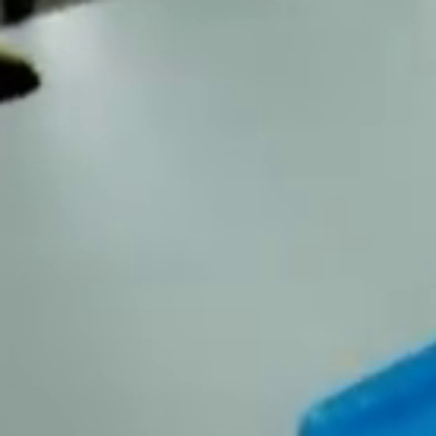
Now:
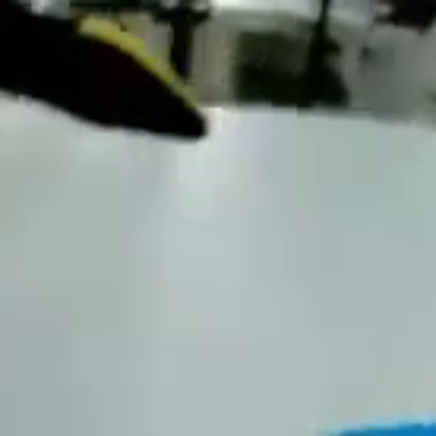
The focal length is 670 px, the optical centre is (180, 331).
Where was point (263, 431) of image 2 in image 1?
[236, 389]
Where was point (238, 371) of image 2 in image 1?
[185, 325]
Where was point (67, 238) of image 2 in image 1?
out of view
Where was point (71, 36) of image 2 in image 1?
out of view
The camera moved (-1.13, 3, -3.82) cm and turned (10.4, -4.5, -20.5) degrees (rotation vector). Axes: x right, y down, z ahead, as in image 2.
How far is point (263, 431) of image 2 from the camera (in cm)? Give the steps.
Same point in image 1: (236, 389)
Lens distortion: small
With the camera's turn undone = (236, 389) rotated by (-10.4, 4.5, 20.5) degrees = (244, 540)
Disparity in y = 540 − 431 = 109 px
Pixels from centre = 540 − 331 = 209 px
Depth = (focal length × move down − pixels from centre × move ahead) ÷ disparity = (670 × 3 − 209 × (-3.82)) ÷ 109 = (2010 − (-798.38)) ÷ 109 = 2808.38 ÷ 109 = 25.8 cm
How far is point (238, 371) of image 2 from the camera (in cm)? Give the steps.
Same point in image 1: (185, 325)
Lens distortion: small
With the camera's turn undone = (185, 325) rotated by (-10.4, 4.5, 20.5) degrees = (217, 457)
Disparity in y = 457 − 371 = 86 px
Pixels from centre = 457 − 331 = 126 px
Depth = (focal length × move down − pixels from centre × move ahead) ÷ disparity = (670 × 3 − 126 × (-3.82)) ÷ 86 = (2010 − (-481.32)) ÷ 86 = 2491.32 ÷ 86 = 29.0 cm
